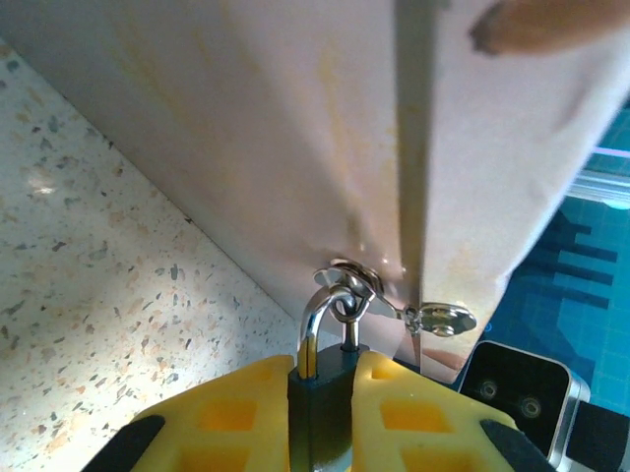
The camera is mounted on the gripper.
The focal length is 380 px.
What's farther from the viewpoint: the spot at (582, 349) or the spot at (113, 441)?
The spot at (582, 349)
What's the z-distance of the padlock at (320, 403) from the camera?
Roughly 7.9 centimeters
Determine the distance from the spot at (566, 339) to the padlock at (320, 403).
Roughly 71.6 centimeters
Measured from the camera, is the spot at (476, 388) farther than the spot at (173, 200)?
Yes
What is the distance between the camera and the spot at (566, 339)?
Roughly 63.9 centimeters
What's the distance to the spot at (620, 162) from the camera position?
Roughly 64.7 centimeters
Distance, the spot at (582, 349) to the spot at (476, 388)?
Roughly 59.6 centimeters
